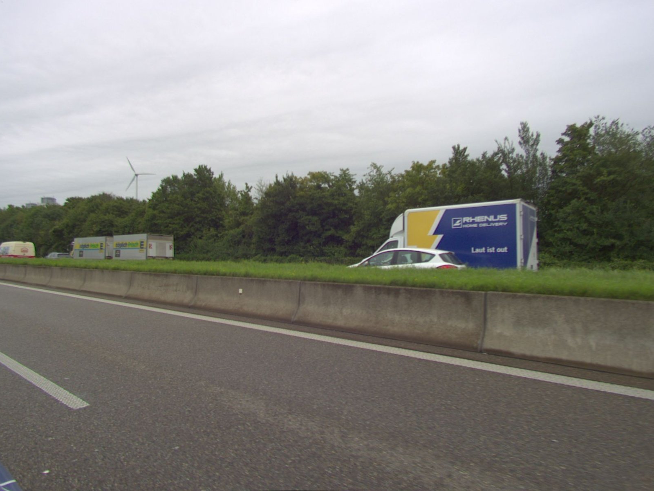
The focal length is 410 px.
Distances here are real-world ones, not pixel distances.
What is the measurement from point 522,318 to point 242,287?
18.4ft

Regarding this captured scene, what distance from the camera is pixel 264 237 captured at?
51.2 metres

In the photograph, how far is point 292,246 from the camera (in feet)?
163

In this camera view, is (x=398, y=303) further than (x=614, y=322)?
Yes

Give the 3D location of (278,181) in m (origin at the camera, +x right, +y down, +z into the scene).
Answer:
(-6.11, -7.70, 50.33)

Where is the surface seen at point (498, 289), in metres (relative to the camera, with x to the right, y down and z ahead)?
(2.44, 0.61, 6.05)

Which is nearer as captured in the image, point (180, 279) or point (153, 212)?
point (180, 279)

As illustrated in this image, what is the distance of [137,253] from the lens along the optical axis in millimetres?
35757

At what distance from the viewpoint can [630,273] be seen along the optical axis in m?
7.15

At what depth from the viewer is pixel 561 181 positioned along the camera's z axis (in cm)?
3384

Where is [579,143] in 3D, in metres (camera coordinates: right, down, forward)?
(20.18, -7.92, 34.32)

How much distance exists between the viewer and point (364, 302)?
7.15 m

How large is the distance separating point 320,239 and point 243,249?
12680 mm

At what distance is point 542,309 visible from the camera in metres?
5.57

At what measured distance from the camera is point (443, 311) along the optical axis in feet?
20.5

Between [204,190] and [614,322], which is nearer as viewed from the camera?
[614,322]

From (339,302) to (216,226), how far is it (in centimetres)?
6066

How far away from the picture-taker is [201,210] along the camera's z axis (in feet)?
220

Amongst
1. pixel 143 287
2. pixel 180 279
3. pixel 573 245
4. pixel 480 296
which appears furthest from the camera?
pixel 573 245

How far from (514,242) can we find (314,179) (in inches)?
1469

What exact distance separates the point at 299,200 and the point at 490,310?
43.6m

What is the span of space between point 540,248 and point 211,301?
1013cm

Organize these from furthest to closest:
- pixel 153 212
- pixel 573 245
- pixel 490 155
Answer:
1. pixel 153 212
2. pixel 490 155
3. pixel 573 245
